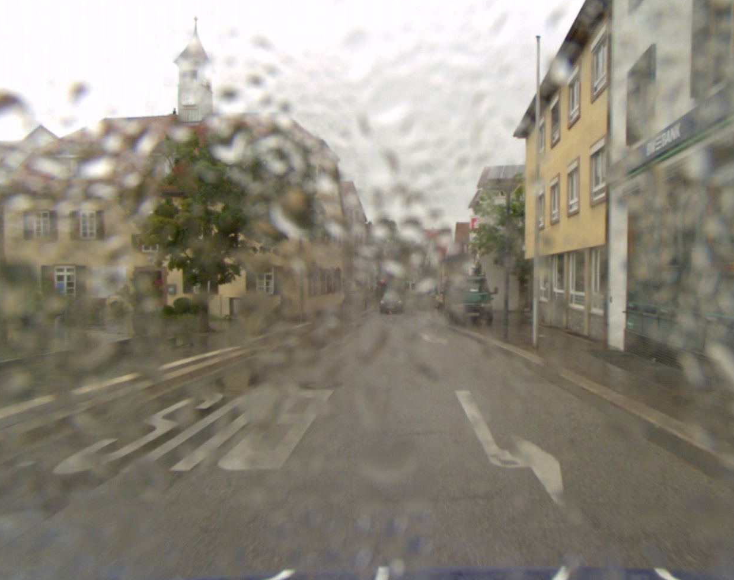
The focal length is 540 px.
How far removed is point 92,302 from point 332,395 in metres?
23.6

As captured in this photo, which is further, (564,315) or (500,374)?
(564,315)

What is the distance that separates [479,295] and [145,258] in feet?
58.7

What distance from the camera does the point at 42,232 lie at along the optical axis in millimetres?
30228

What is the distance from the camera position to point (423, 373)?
11.2m

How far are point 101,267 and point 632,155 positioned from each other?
27.1 metres

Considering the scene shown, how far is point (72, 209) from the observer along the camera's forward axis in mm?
29906

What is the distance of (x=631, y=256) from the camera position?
12.7 meters

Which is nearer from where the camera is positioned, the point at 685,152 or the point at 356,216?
the point at 685,152

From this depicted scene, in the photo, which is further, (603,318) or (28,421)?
(603,318)

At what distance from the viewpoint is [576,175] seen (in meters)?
19.2

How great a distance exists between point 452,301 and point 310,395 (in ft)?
52.1

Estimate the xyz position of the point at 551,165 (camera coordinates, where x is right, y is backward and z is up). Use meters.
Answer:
(8.10, -23.32, 5.40)

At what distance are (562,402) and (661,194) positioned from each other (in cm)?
561

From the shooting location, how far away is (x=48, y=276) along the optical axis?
3014cm

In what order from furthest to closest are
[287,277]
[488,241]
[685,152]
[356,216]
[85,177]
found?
[356,216] → [488,241] → [85,177] → [287,277] → [685,152]

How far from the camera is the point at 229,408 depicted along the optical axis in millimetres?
8342

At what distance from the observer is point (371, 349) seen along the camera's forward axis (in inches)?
626

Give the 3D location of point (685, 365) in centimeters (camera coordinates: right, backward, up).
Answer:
(579, -957, -138)

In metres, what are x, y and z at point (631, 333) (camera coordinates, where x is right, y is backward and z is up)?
(6.31, -12.61, -1.04)

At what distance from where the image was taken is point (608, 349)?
14.2 metres

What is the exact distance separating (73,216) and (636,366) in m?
29.1

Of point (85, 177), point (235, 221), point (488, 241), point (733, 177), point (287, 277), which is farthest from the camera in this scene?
point (488, 241)
